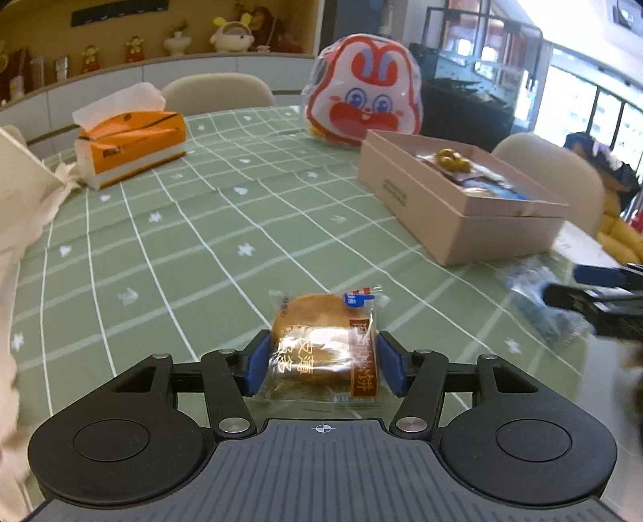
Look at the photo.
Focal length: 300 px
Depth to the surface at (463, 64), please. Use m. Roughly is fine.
1.76 m from the camera.
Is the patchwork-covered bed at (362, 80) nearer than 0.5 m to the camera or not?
I can't tell, because I don't see any patchwork-covered bed.
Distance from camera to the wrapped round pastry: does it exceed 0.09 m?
yes
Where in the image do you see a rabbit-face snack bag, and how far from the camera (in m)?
(362, 92), 0.43 m
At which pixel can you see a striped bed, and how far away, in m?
I can't see the striped bed here.
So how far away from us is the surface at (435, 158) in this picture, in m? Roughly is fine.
The surface at (435, 158) sits about 0.34 m away.
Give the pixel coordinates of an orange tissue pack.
(129, 145)
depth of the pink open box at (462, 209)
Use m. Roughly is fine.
Estimated at 0.22 m.
